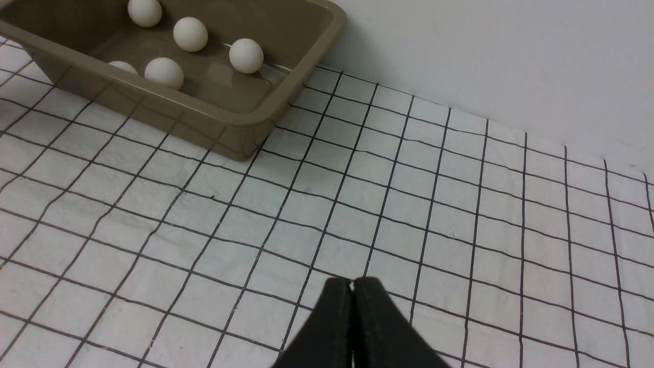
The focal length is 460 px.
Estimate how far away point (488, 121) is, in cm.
57.3
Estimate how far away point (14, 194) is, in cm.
41.5
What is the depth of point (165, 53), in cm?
56.2
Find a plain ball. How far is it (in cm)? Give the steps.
Position in the image: (189, 31)
Opposite edges: (173, 34), (207, 34)
Size in the image = 207 - 173 = 34 px
Real size: about 3.9 cm
Depth = focal length * real size / size in the image = 460 * 3.9 / 34 = 52.8 cm
